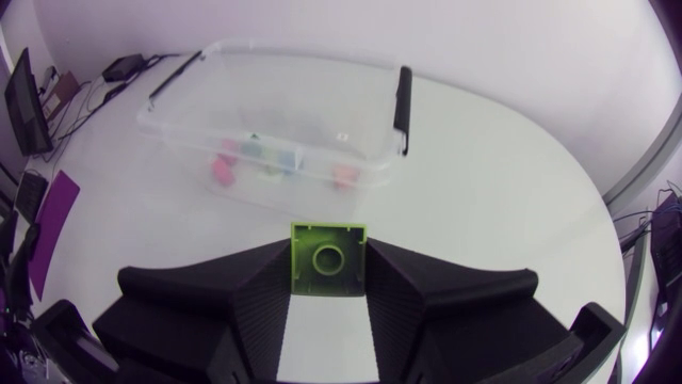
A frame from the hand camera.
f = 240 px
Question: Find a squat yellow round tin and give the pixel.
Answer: I can't spot any squat yellow round tin.

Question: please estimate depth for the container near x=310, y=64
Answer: 30 centimetres

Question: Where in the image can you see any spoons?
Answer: This photo doesn't show any spoons.

